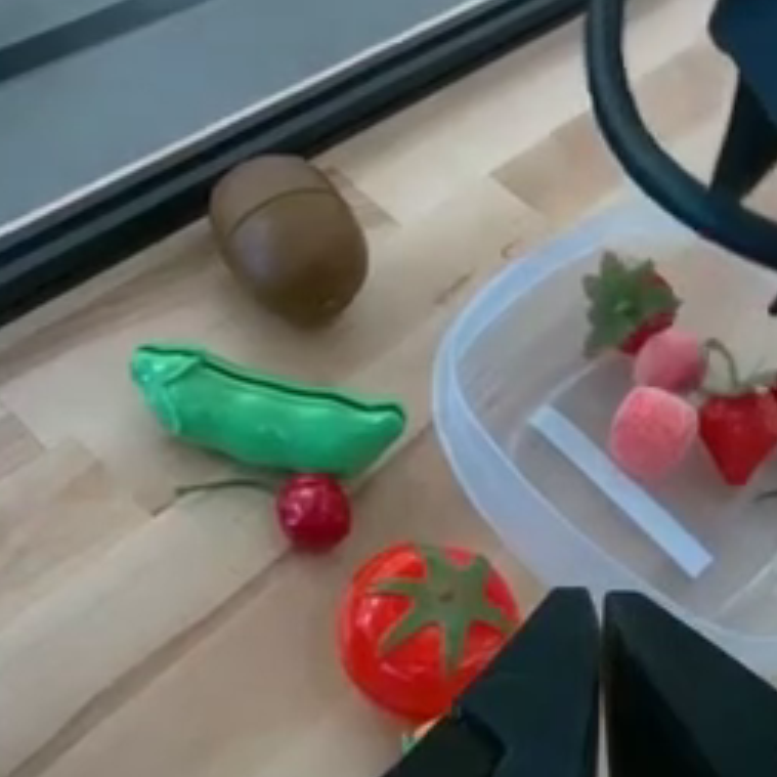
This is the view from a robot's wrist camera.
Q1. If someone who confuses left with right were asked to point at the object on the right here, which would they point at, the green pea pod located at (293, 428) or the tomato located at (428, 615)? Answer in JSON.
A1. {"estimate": "the green pea pod"}

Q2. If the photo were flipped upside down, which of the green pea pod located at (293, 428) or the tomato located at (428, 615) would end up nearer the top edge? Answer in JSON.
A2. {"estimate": "the tomato"}

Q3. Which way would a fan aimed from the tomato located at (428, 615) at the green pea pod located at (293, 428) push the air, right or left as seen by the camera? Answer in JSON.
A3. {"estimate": "left"}

